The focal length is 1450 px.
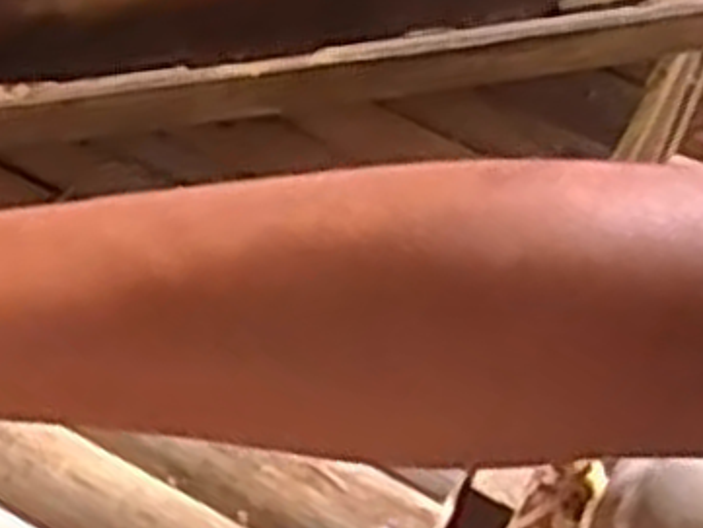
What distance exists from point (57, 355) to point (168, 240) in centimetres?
3.8

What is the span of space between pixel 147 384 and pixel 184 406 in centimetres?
1.1

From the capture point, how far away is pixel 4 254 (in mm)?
348

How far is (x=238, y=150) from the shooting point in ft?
1.613

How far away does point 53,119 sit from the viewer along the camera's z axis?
45.2 cm

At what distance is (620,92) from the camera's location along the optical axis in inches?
20.10

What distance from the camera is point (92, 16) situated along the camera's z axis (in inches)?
18.97

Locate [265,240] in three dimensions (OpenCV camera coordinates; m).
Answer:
(-0.020, -0.006, 0.342)

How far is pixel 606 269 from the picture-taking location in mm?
332

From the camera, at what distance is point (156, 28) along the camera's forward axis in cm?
48.6

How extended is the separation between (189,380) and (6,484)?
0.103 meters

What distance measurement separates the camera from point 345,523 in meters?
0.422

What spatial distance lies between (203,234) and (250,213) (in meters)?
0.012

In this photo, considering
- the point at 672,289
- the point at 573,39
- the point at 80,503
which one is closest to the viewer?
the point at 672,289

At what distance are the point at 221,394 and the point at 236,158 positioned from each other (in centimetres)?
15.8

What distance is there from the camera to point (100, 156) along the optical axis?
47.8cm

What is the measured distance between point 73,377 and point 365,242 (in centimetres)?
7.7

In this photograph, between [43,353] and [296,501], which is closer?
[43,353]

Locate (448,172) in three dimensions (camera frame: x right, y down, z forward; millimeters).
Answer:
(23, -22, 346)

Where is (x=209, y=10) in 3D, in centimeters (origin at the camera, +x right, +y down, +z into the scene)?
(-4.8, -8.5, 48.5)

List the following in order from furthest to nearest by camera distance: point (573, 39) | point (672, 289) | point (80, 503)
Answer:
point (573, 39)
point (80, 503)
point (672, 289)

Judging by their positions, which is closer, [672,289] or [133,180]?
[672,289]
